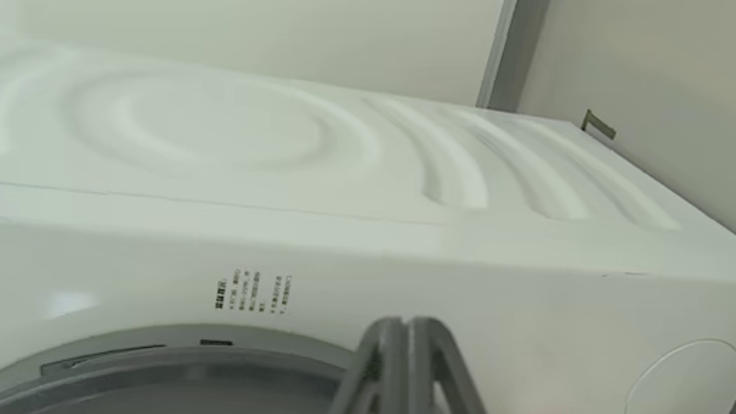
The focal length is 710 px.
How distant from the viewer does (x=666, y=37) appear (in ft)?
2.740

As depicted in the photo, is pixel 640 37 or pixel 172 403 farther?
pixel 640 37

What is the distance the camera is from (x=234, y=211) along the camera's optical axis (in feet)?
1.490

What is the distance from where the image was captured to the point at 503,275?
44.1 centimetres

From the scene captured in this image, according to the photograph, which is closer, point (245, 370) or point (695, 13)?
point (245, 370)

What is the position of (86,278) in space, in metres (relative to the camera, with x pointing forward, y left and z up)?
(0.410, 0.164, -0.042)

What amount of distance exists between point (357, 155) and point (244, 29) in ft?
1.350

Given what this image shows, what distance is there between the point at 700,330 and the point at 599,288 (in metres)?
0.086

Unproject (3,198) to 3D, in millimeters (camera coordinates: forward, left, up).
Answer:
(413, 210, 5)

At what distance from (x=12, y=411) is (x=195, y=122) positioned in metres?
0.283

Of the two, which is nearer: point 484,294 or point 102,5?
point 484,294

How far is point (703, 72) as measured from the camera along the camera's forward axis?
30.02 inches

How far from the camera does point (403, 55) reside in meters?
0.966

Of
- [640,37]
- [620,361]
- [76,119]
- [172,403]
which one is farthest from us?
[640,37]

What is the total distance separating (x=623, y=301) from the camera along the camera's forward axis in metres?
0.456

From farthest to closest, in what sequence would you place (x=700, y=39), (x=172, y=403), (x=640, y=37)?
1. (x=640, y=37)
2. (x=700, y=39)
3. (x=172, y=403)

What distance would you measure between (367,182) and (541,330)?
0.172 m

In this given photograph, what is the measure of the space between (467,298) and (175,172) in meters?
0.218

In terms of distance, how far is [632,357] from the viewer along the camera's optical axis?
1.532 feet

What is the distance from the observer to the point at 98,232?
40.4 cm

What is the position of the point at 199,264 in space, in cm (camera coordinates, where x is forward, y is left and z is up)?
(41.6, 9.9, -3.4)

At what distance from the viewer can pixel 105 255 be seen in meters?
0.407

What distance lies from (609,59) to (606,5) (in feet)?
0.265
